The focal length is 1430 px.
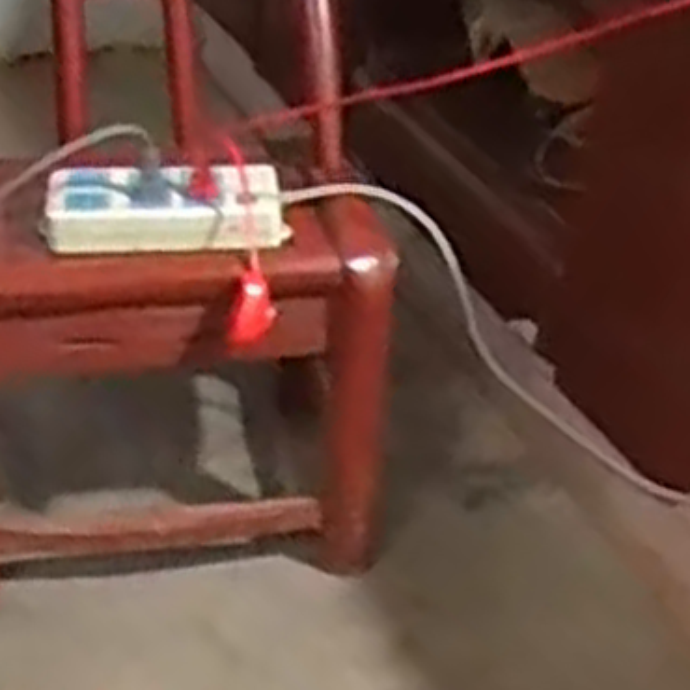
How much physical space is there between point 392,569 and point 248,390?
0.314m

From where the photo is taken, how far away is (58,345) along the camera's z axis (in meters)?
1.086

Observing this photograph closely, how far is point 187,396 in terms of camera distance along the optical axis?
4.773 feet

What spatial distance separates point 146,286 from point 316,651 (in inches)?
13.56

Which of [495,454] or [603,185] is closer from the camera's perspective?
[603,185]

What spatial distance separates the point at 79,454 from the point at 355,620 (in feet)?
1.257

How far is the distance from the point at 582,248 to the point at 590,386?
0.124m

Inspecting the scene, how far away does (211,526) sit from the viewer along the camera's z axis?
123.3 cm

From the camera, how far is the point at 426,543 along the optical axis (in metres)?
1.288

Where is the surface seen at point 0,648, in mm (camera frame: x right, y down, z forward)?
(-283, 250, 1154)

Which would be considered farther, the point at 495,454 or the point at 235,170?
the point at 495,454

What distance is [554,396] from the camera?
4.351ft

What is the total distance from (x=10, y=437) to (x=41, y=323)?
355 millimetres

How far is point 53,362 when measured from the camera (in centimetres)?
109.7

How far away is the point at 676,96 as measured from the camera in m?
1.167

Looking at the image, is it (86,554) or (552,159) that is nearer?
(86,554)

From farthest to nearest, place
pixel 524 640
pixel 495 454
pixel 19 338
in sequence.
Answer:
pixel 495 454 → pixel 524 640 → pixel 19 338

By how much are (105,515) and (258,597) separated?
152 mm

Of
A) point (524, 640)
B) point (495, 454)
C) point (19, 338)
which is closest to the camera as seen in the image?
point (19, 338)

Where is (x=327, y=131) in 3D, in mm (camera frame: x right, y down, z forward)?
(-15, -182, 1218)

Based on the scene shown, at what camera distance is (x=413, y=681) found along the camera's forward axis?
45.62 inches

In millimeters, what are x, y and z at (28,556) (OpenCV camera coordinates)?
(-267, 180, 1190)

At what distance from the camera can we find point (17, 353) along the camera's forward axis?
1.087 m
